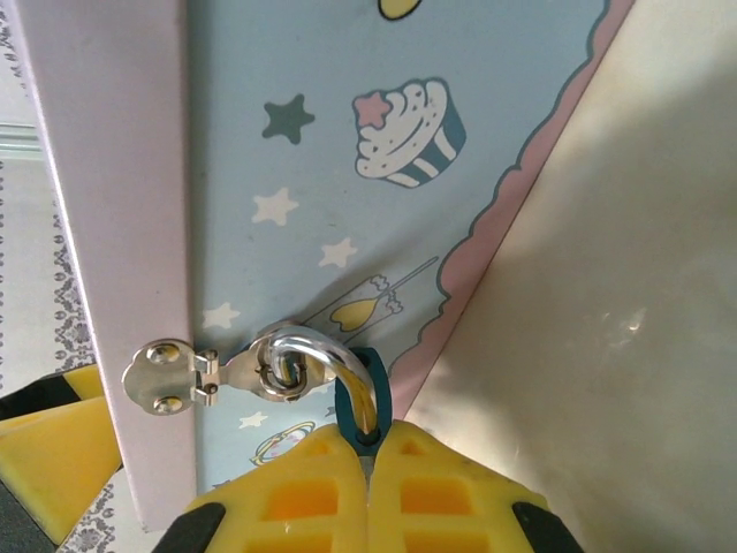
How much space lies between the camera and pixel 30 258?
26.83 inches

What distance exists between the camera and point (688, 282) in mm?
60

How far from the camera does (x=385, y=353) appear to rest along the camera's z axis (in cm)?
10.8

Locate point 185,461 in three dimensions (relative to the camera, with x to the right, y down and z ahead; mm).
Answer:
(-46, 46, 114)

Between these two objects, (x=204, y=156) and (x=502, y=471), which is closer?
(x=204, y=156)

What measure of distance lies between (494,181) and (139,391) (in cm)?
7.7

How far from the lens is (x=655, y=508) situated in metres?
0.07

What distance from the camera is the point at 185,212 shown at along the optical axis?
0.07m

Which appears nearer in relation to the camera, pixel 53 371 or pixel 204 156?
pixel 204 156

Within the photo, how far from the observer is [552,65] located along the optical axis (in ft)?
0.23

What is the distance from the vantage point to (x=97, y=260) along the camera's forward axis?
0.07m

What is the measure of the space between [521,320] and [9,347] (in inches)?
31.17

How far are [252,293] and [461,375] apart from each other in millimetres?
57

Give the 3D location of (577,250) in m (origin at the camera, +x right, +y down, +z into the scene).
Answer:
(0.036, -0.005, 0.077)

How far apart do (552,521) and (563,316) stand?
35mm

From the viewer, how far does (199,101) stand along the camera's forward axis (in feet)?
0.18

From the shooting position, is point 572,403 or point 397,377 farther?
point 397,377

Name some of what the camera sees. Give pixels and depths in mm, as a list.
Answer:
- hasp (214, 371): 86 mm
